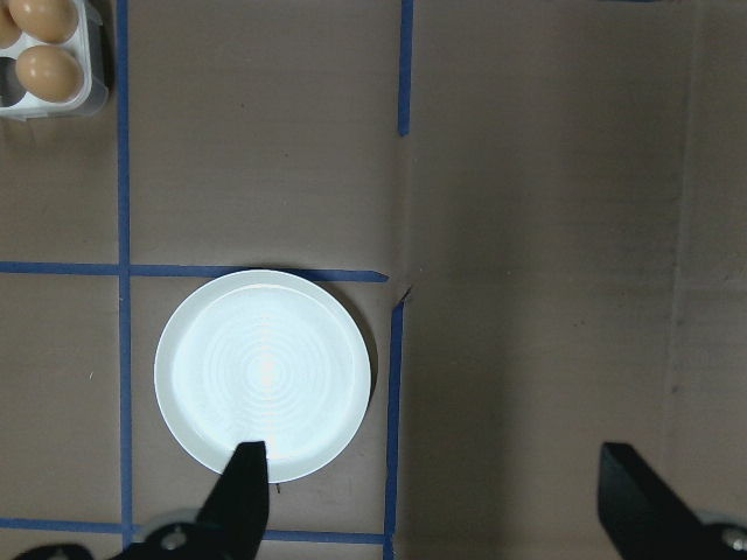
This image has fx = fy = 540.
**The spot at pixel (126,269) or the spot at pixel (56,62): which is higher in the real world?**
The spot at pixel (56,62)

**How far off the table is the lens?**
Approx. 45.6 cm

